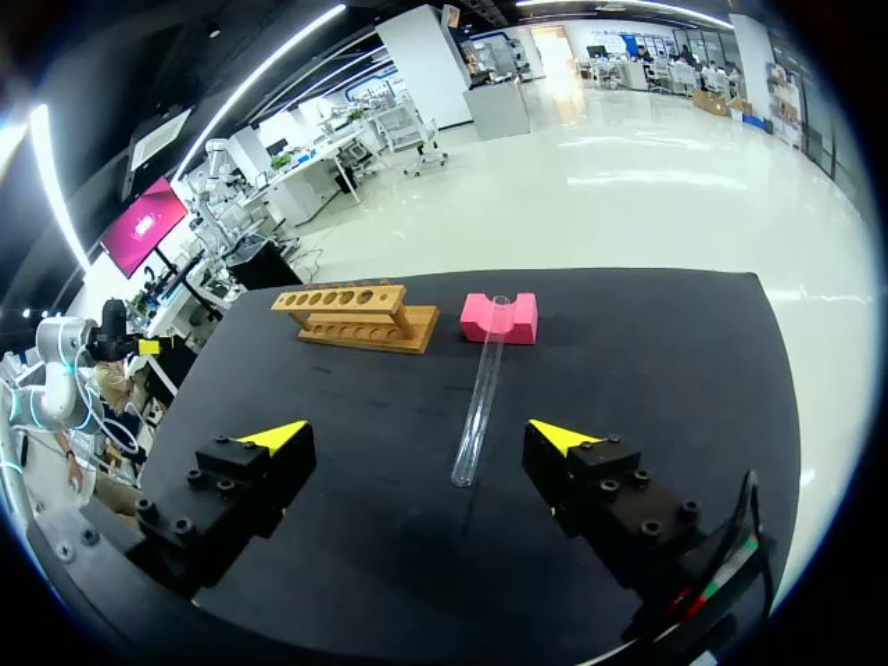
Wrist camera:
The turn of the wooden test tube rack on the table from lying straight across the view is 14 deg.
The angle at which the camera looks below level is 48 deg.
